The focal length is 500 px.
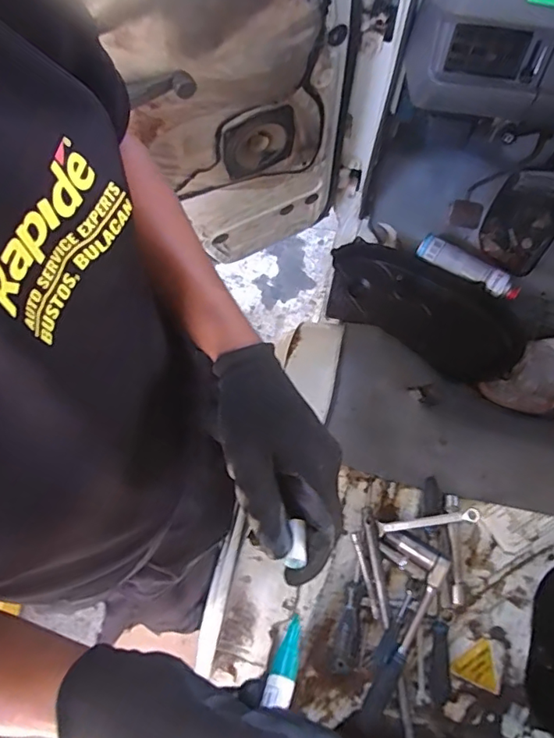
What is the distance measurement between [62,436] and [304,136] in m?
0.755

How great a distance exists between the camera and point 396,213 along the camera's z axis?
3.716 ft

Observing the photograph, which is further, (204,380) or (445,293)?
(445,293)

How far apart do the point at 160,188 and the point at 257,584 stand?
542mm

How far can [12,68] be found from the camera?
20.9 centimetres

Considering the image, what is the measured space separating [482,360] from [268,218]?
52.9 centimetres

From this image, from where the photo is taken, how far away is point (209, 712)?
253 millimetres

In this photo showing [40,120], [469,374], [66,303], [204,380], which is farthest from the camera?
[469,374]

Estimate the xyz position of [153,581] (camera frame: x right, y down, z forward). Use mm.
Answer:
(-132, 227, 534)

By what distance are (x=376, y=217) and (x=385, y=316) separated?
0.764ft

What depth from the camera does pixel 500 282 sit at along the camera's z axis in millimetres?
1027

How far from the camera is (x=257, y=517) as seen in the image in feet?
1.104

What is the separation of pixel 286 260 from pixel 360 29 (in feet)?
2.932

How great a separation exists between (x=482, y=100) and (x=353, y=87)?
35.1cm

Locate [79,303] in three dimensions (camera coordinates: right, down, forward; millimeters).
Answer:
(-107, -36, 271)

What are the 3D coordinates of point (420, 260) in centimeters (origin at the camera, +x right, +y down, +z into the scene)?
(30.9, -23.5, 108.2)

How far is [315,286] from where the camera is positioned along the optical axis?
5.248 feet

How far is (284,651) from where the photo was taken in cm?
29.1

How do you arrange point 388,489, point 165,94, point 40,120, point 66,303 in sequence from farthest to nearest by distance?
point 388,489 > point 165,94 > point 66,303 > point 40,120

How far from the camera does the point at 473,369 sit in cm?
102.2

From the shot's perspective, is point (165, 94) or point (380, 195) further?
point (380, 195)

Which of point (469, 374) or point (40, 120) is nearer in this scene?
point (40, 120)

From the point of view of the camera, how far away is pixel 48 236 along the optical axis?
0.242 metres
